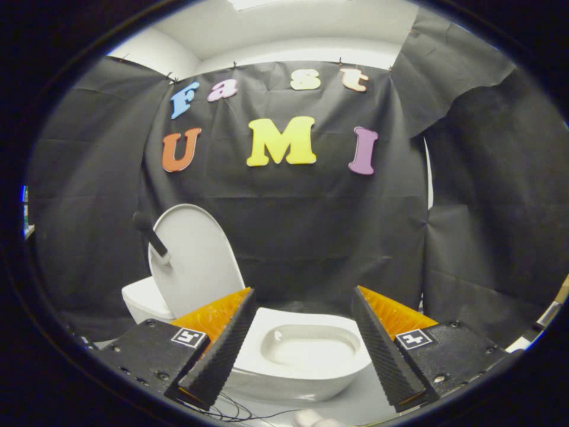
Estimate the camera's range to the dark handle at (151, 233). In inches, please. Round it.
Around 12 in.

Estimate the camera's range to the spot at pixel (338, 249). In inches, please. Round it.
Around 38 in.

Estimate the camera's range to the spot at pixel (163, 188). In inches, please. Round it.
Around 42 in.

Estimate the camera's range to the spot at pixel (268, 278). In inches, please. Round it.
Around 41 in.

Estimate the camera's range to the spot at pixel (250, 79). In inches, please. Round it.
Around 36 in.

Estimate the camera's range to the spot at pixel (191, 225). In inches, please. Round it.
Around 18 in.

